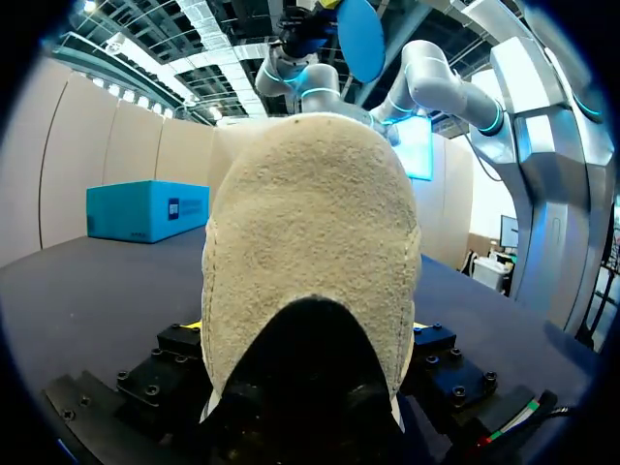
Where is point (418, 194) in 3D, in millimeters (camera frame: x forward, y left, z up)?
(2039, -1235, 484)

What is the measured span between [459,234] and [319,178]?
3113 millimetres

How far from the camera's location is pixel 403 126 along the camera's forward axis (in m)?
1.624

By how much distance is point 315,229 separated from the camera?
0.062m

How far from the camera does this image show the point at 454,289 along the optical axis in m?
0.241

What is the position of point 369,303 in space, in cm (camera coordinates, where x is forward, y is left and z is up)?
(6.0, -1.9, -2.1)

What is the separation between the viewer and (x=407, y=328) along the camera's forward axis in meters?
0.062

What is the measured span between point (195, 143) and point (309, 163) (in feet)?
9.292

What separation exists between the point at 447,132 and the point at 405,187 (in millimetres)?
4464

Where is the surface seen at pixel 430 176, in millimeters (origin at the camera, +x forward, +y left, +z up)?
(1626, -1152, 570)

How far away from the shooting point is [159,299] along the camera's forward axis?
165mm

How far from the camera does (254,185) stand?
6.7 centimetres

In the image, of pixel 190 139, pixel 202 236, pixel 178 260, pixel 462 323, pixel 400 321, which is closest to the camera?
pixel 400 321

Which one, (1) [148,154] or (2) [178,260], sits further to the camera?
(1) [148,154]

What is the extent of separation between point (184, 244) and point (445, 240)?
279.5cm

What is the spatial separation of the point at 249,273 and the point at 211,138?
297.2 centimetres

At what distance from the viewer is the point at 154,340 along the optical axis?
4.22 inches

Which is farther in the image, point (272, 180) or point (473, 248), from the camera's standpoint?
point (473, 248)

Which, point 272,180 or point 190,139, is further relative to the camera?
point 190,139

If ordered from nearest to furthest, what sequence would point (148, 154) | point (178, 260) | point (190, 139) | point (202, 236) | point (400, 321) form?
point (400, 321) → point (178, 260) → point (202, 236) → point (148, 154) → point (190, 139)

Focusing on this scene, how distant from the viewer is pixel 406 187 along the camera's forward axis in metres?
0.071

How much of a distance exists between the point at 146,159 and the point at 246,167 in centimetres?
258.5

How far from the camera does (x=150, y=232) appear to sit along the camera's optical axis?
13.93 inches
